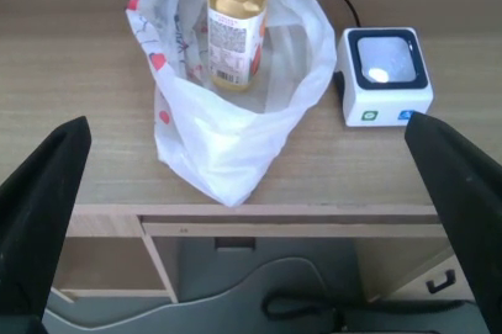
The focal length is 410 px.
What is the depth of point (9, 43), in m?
0.59
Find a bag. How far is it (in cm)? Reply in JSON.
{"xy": [221, 128], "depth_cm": 37.7}
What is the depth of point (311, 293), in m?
1.09
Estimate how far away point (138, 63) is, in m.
0.57
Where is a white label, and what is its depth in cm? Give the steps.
Pixel: (234, 33)
Endpoints: (208, 46), (260, 49)
Size in the image = √((260 − 208)² + (49 − 46)²) = 52 px
Physical size ≈ 6.2 cm
Distance = focal length × physical size / size in the image = 410 × 6.2 / 52 = 48.9 cm
